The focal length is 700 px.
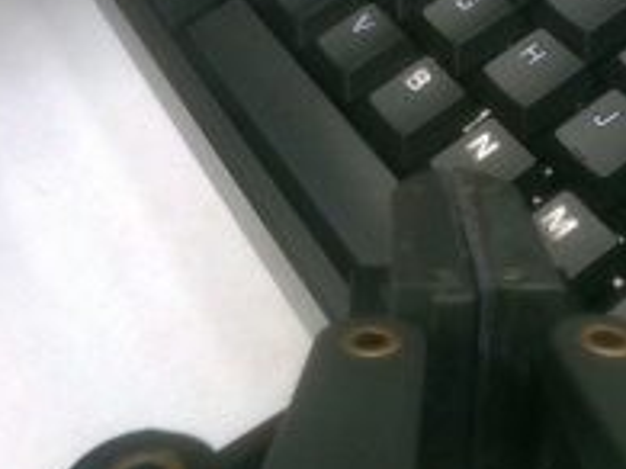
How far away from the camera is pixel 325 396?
2.46 inches

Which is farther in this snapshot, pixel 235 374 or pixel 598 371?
pixel 235 374

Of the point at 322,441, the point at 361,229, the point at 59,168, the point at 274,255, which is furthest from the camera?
the point at 59,168

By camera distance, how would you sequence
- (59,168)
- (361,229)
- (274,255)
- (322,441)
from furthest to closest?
1. (59,168)
2. (274,255)
3. (361,229)
4. (322,441)

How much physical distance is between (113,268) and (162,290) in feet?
0.042

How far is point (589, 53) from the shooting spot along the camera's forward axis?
11.9cm

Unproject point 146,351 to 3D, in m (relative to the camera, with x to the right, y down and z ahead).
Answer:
(-0.031, 0.022, 0.139)

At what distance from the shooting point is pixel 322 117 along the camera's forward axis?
0.130 meters

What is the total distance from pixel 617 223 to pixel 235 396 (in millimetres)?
73

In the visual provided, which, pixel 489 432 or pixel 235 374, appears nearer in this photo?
pixel 489 432

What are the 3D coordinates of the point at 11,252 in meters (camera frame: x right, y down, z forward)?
(-0.064, 0.003, 0.158)

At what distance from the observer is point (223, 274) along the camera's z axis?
0.142 meters

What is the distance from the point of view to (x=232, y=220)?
147mm

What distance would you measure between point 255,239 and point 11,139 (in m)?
0.072

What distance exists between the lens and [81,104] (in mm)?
173

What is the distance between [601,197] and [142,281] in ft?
0.295

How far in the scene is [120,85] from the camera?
0.173 metres

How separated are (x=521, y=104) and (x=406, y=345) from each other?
6.4cm

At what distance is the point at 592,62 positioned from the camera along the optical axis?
0.119 meters

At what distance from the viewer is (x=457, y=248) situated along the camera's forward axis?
0.080 metres

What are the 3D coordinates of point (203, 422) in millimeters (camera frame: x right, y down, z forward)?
(-19, 33, 129)

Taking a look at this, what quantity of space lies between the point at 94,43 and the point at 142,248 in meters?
0.065

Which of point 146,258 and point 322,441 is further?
point 146,258
